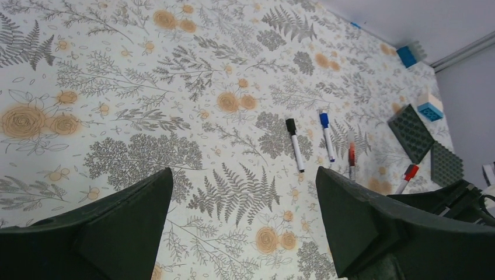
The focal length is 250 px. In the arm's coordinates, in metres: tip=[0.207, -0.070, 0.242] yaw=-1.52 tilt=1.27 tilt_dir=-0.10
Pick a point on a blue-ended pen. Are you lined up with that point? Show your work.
Blue-ended pen: at (324, 116)
Going straight down, the gripper lands at: (172, 209)
Gap right in the image: about 0.287 m
Gap up in the image: about 0.201 m
Image right, in the arm's axes = (cos(yaw), sin(yaw)) = (cos(-1.52), sin(-1.52)) = (0.051, -0.999)
Image up, in the arm's axes = (-sin(yaw), cos(yaw)) = (0.999, 0.051)
Move = gap right * image right + gap up * image up = 0.287 * (0.051, -0.999) + 0.201 * (0.999, 0.051) = (0.215, -0.276) m
Target = tip + move = (0.207, -0.070) + (0.215, -0.276) = (0.422, -0.346) m
Length of the move = sqrt(0.215^2 + (-0.276)^2) = 0.350 m
Lined up (within 0.02 m)? 0.350 >= 0.02, so no
